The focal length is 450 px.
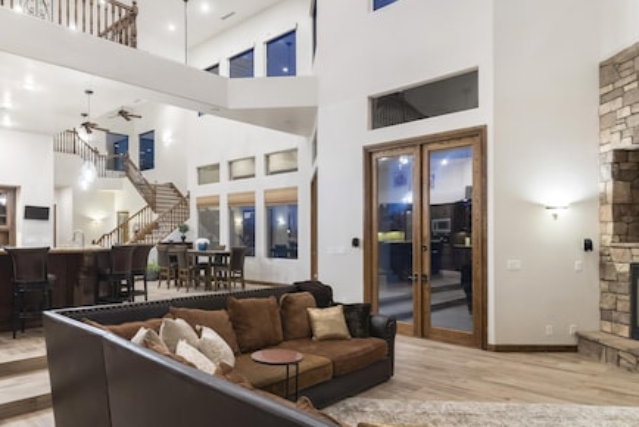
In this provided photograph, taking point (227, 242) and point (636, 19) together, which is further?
point (227, 242)

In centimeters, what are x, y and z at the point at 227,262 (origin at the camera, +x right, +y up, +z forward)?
(-213, -113, 1013)

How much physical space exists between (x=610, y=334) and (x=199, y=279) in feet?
24.6

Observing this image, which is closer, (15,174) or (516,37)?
(516,37)

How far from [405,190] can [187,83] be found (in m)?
3.79

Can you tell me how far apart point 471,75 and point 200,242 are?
23.9 ft

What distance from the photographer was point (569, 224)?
5868 mm

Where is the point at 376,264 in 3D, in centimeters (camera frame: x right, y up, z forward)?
(79, -75, 672)

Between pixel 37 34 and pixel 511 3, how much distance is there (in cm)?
576

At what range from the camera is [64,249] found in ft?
18.9

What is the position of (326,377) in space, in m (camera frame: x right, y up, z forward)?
(0.04, -1.35, 3.71)

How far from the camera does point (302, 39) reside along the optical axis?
10401 millimetres

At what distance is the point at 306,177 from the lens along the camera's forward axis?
10.4 metres

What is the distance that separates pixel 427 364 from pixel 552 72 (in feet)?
12.6

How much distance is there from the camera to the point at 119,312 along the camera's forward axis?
10.8 ft

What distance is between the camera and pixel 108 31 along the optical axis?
6.68m

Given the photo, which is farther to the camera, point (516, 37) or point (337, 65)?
point (337, 65)

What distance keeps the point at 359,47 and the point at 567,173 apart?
332 cm

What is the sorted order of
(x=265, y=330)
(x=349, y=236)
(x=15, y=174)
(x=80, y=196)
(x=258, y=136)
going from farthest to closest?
(x=80, y=196) → (x=258, y=136) → (x=15, y=174) → (x=349, y=236) → (x=265, y=330)

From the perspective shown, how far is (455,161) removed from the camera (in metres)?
6.13

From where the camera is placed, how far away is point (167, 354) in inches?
89.6

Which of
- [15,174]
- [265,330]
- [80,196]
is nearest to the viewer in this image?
[265,330]

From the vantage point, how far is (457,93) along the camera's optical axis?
6212 mm
